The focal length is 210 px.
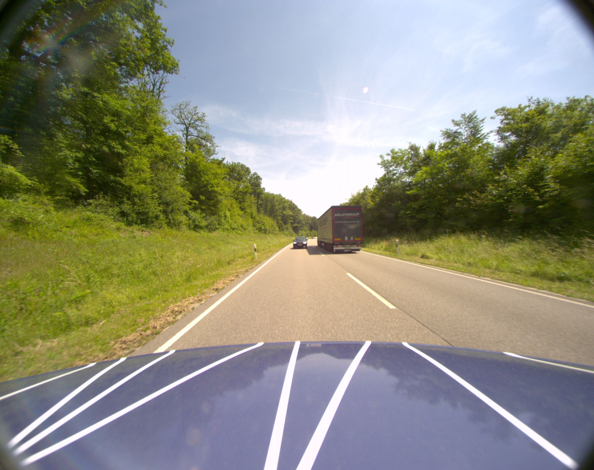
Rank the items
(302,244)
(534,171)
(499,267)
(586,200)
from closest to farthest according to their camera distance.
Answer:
1. (499,267)
2. (586,200)
3. (534,171)
4. (302,244)

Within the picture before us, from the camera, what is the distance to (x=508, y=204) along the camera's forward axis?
13.7 metres

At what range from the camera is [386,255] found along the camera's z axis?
15.0m

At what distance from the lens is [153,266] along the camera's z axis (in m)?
9.10

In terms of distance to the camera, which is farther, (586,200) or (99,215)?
(99,215)

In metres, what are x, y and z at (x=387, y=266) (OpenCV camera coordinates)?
(4.53, 1.47, 10.61)

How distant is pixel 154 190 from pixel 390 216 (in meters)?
29.3

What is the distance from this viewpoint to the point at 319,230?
2835cm

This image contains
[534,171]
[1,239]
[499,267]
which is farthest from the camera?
[534,171]

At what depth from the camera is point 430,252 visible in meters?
14.1

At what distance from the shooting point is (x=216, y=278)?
8.80 metres

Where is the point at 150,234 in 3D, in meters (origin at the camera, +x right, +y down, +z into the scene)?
(-10.10, -0.16, 14.27)

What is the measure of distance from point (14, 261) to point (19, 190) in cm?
532

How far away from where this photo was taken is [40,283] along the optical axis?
18.4 ft

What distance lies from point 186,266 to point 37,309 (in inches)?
183

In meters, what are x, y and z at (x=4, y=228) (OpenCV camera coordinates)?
(-10.25, -0.32, 7.27)

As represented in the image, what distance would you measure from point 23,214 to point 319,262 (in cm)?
1301

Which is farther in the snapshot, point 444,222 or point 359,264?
point 444,222

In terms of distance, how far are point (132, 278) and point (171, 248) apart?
5.58 m

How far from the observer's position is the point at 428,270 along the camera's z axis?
363 inches

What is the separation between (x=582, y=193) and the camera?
30.6 feet

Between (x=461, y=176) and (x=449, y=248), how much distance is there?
12331 millimetres

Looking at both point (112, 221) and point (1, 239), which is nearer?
point (1, 239)
